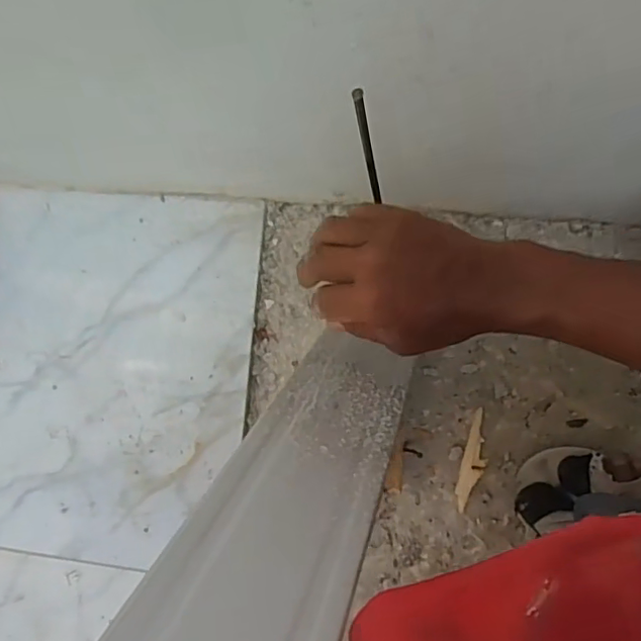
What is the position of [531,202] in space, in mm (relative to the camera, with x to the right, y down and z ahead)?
(179, -95, 503)

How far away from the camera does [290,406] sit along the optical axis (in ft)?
1.063

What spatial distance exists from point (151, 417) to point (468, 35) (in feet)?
1.400

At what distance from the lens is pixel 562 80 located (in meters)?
0.341

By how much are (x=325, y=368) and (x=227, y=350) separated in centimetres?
21.9

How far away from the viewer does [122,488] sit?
571mm

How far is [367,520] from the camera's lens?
0.250 m

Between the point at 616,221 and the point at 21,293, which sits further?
the point at 21,293

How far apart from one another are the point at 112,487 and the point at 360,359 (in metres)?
0.328

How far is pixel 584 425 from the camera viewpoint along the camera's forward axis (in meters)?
0.508

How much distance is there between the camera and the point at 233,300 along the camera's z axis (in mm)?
582

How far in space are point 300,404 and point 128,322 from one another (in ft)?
1.072

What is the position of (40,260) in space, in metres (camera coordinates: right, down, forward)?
(-0.289, -0.057, 0.629)

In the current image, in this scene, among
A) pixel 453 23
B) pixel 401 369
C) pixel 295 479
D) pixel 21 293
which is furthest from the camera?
pixel 21 293

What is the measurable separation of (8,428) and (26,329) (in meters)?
0.105

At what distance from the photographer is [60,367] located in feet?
1.998

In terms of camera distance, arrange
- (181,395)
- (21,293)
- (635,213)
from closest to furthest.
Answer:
1. (635,213)
2. (181,395)
3. (21,293)

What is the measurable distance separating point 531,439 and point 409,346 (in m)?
0.224

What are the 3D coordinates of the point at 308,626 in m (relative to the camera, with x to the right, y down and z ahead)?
(-0.004, 0.109, 0.189)

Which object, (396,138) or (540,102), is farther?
(396,138)

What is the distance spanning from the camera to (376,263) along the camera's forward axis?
1.160 ft

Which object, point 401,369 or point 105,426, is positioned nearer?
point 401,369

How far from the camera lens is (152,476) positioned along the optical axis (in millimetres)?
568
